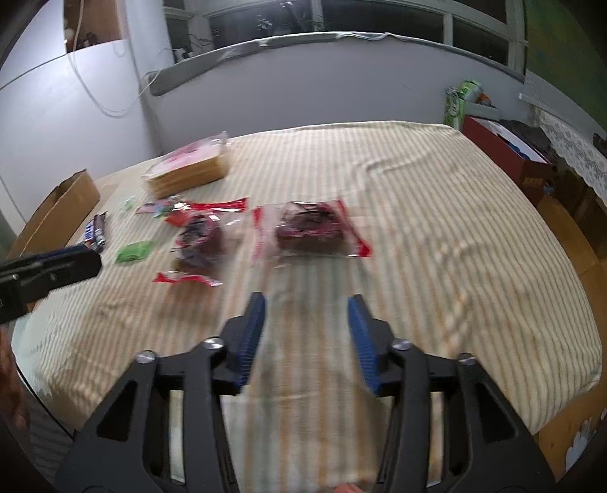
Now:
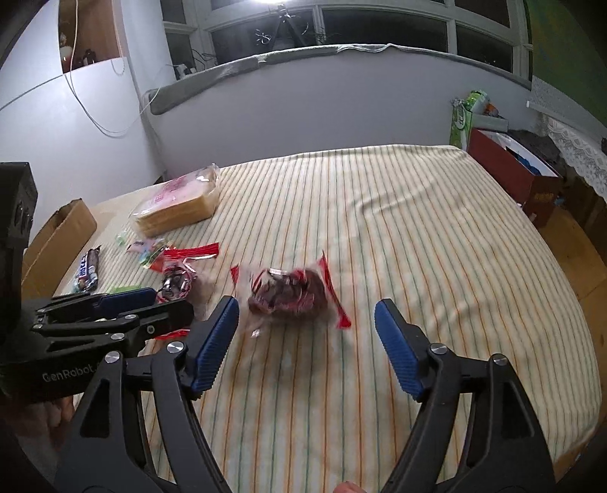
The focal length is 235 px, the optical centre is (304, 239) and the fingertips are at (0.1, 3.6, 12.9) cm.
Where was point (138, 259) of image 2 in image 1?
[149, 217]
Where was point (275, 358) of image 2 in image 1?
[300, 286]
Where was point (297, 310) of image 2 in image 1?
[324, 235]
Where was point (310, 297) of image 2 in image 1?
[334, 226]
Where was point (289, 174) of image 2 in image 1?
[296, 142]
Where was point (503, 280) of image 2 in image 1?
[498, 229]
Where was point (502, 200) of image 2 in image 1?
[493, 170]
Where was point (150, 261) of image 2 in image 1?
[165, 214]
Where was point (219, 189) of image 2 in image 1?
[229, 154]
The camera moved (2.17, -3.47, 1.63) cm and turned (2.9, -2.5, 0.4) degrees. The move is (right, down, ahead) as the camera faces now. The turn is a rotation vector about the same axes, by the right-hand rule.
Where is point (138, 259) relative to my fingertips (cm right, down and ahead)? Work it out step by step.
In image 1: (149, 217)
Lens distortion: too large to triangulate
Depth ~ 22.1 cm
Right of the camera ~ -19.2 cm
Down from the camera ~ 2.3 cm
From the fingertips = (right, down, depth) - fingertips = (-19.2, 2.3, 22.1) - (0.1, 3.6, 12.9) = (-19.3, -1.3, 9.2) cm
Between the fingers? no
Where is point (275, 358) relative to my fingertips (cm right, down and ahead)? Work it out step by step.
In image 1: (300, 286)
Lens distortion: too large to triangulate
Depth ~ 13.0 cm
Right of the camera ~ -1.7 cm
Down from the camera ~ 7.3 cm
From the fingertips = (right, down, depth) - fingertips = (-1.7, 7.3, 13.0) - (0.1, 3.6, 12.9) = (-1.8, 3.7, 0.1) cm
Between the fingers? no
